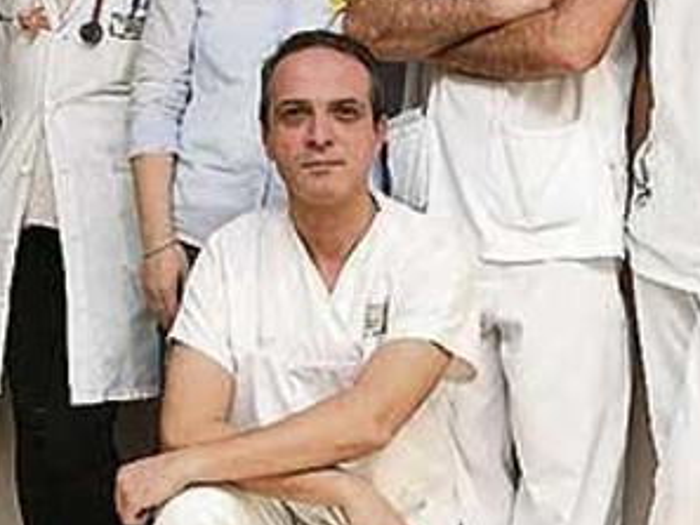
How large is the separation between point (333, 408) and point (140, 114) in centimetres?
68

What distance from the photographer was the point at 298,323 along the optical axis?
2039mm

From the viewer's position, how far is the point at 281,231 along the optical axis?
2.08 meters

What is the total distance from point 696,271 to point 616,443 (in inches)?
10.9

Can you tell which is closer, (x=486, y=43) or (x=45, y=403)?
(x=486, y=43)

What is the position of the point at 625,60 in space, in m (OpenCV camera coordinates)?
(0.39, -0.29, 2.24)

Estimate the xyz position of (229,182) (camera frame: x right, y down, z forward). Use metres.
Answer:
(-0.18, -0.12, 2.33)

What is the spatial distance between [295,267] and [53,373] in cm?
69

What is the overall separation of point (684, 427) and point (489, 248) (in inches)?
13.8

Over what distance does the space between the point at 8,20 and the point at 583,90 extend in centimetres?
105

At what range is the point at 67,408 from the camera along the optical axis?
8.43ft

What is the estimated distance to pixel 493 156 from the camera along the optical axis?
2.20 metres

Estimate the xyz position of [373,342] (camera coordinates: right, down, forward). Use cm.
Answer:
(3, 10, 202)

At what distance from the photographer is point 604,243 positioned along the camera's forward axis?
2181 millimetres

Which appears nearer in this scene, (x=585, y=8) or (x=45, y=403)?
(x=585, y=8)

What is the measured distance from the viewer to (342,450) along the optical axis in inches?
76.0

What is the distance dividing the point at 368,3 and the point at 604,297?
0.52 metres

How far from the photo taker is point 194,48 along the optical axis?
2376 millimetres

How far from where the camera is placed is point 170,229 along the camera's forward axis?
2354 mm

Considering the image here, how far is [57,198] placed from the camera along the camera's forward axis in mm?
2557
